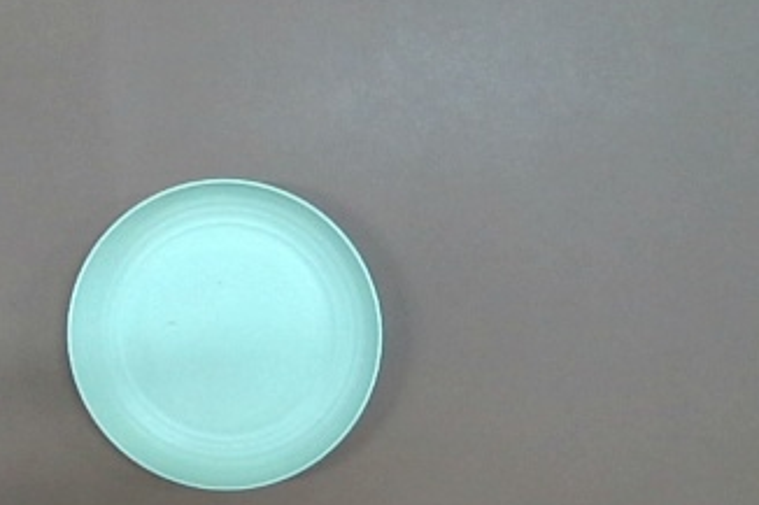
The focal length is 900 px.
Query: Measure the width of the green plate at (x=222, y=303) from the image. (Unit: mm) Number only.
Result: 223
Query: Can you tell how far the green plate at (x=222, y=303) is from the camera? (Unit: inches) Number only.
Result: 25.7
